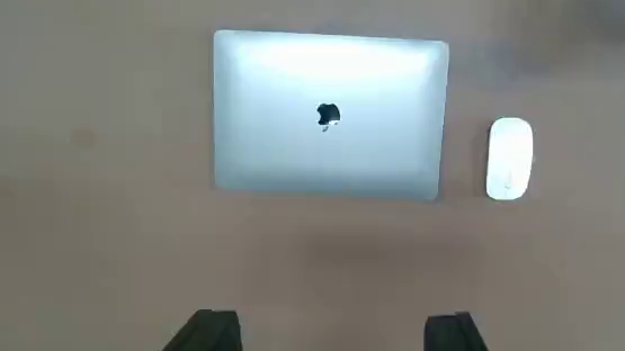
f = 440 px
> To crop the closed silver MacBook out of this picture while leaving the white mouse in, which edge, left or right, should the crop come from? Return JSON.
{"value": "left"}
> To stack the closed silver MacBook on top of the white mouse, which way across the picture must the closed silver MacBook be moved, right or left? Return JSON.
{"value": "right"}
